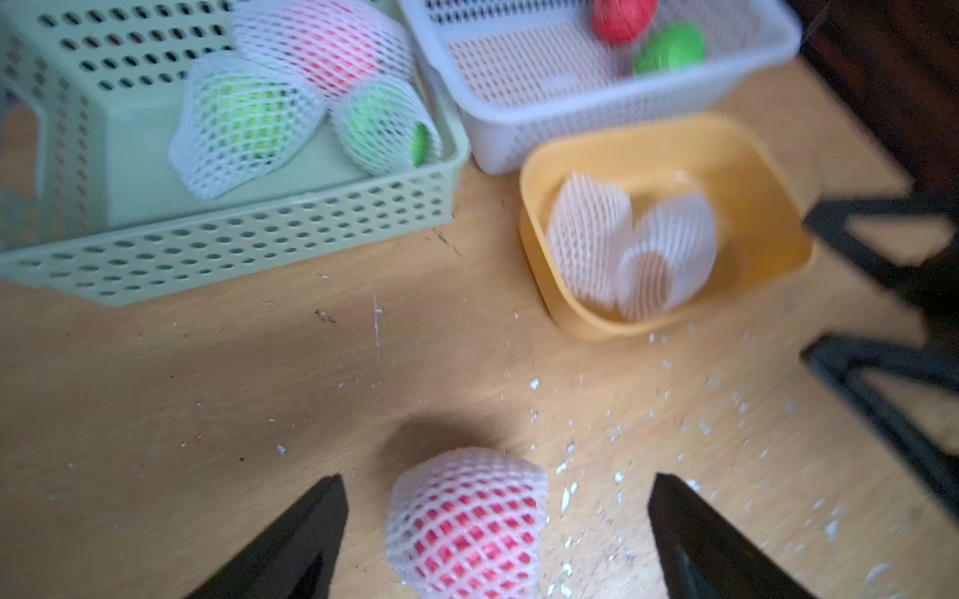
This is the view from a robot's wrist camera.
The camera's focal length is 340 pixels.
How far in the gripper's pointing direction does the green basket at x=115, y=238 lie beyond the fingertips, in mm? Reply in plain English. Ignoring sideways offset, the green basket at x=115, y=238 is ahead of the fingertips along the approach axis by 126 mm.
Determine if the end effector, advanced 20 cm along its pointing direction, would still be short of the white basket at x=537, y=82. Yes
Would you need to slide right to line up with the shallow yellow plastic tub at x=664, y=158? Yes
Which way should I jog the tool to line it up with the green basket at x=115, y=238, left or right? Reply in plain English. From the hand's current position, the green basket at x=115, y=238 is to the left.
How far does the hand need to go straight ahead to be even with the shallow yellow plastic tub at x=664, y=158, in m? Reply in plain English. Along the tool axis, the shallow yellow plastic tub at x=664, y=158 sits beyond the tool tip by 0.298 m.
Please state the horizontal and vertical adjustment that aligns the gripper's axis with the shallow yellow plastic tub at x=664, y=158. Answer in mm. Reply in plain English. The sideways and vertical offset from the gripper's axis to the shallow yellow plastic tub at x=664, y=158 is 173 mm to the right and 57 mm up.
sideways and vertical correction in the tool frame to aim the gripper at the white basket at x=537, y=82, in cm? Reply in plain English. The in-plane displacement from the gripper axis to the white basket at x=537, y=82 amounts to 5.3 cm to the right and 12.6 cm up.
